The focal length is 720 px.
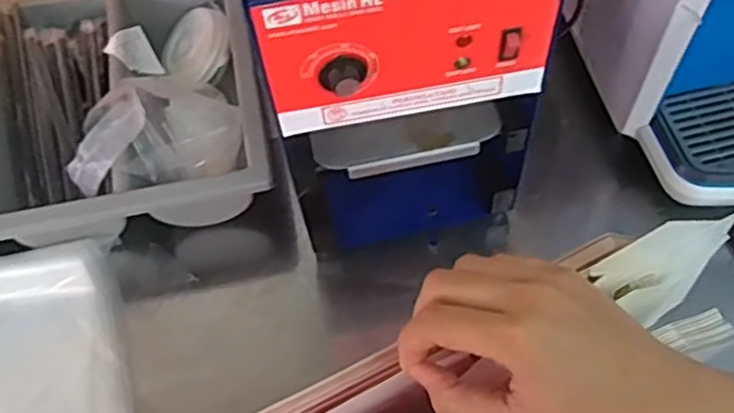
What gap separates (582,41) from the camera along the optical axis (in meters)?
0.750

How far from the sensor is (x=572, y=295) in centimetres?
30.1

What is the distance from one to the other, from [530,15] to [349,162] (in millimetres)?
195

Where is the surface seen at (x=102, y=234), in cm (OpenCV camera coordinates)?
(-24.5, 2.7, 70.9)

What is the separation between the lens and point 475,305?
0.304 m

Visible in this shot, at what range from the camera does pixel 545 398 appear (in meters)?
0.291

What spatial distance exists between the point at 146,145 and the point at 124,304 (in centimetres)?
15.2

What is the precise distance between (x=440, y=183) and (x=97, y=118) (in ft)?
1.024

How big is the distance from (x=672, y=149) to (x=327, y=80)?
0.359m

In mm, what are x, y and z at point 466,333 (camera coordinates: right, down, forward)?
(43, 53, 300)

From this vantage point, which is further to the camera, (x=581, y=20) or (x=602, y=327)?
(x=581, y=20)

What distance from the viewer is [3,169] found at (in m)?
0.713

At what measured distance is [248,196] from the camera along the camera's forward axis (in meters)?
0.692

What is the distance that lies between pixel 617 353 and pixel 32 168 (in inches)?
23.91

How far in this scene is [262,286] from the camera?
69.6cm

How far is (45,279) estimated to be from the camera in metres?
0.693

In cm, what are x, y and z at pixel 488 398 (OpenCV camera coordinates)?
(5.5, 8.6, 31.6)

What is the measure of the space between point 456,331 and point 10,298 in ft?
1.729

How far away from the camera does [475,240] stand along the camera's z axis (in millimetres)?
734
